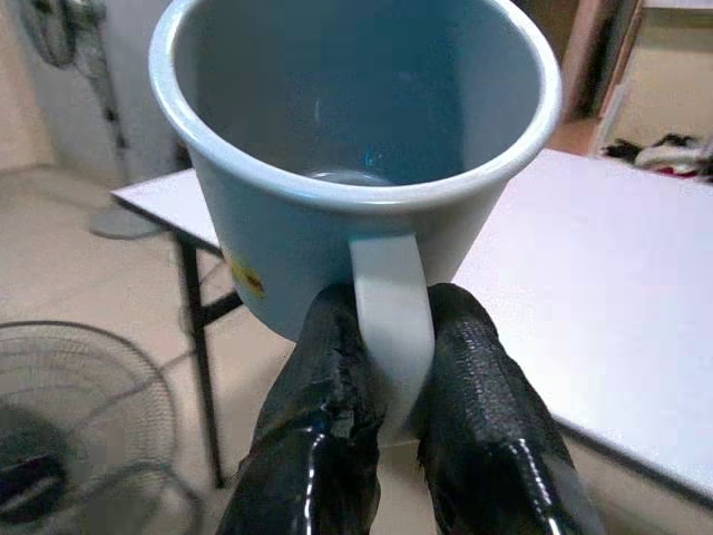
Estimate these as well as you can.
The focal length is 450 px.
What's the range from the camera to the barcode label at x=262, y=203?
I can't find the barcode label in this picture.
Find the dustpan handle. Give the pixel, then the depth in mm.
I can't tell, because I don't see any dustpan handle.
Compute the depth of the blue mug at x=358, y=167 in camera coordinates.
Approx. 161 millimetres
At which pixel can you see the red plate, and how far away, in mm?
No red plate in view, so I can't say.
